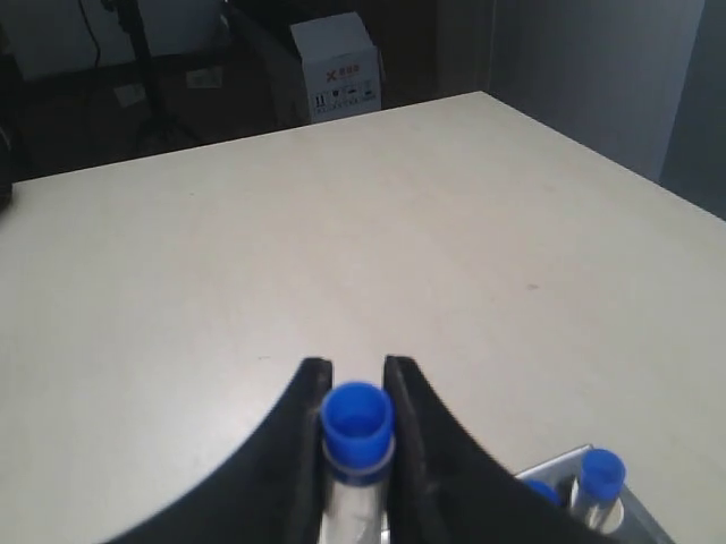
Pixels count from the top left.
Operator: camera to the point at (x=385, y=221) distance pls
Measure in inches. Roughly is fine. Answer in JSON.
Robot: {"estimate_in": 21}
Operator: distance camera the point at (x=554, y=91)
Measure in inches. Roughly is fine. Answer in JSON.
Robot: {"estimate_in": 49}
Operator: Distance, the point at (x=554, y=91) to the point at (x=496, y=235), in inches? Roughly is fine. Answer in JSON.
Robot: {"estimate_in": 34}
